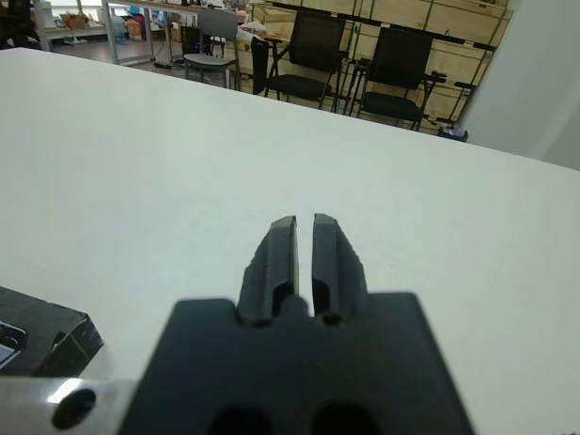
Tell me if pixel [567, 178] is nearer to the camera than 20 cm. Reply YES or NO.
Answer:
NO
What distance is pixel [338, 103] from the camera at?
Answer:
235 cm
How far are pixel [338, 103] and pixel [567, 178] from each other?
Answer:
209 cm
